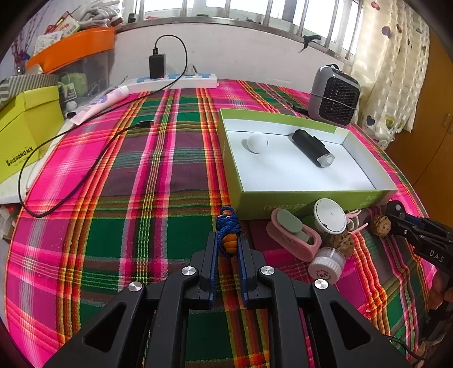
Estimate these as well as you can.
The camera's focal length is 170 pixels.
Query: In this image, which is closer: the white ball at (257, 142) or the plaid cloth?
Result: the plaid cloth
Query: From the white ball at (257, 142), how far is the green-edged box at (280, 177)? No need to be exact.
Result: roughly 0.05 meters
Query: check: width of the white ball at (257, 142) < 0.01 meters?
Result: no
